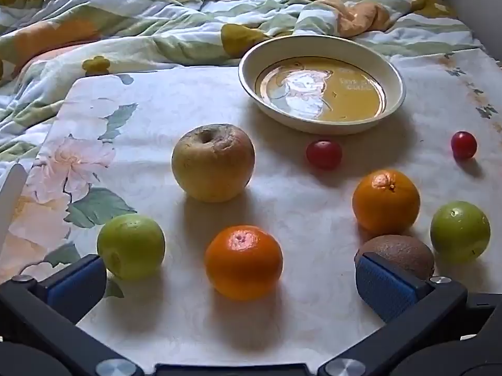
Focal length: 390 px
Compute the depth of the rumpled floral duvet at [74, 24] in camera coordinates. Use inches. about 35.3 in
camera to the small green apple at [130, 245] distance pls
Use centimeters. about 26.7 cm
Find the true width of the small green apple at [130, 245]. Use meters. about 0.052 m
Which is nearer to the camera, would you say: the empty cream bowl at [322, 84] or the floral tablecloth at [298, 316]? the floral tablecloth
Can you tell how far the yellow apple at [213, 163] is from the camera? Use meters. about 0.306 m
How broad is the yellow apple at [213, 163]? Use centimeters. about 6.9 cm
